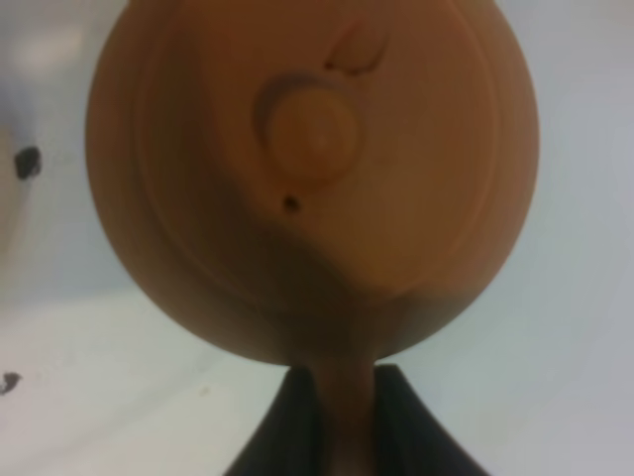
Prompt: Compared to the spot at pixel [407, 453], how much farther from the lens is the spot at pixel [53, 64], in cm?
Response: roughly 6.8 cm

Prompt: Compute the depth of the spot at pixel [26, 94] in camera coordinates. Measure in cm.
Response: roughly 15.1 cm

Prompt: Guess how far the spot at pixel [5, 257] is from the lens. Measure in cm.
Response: roughly 17.0 cm

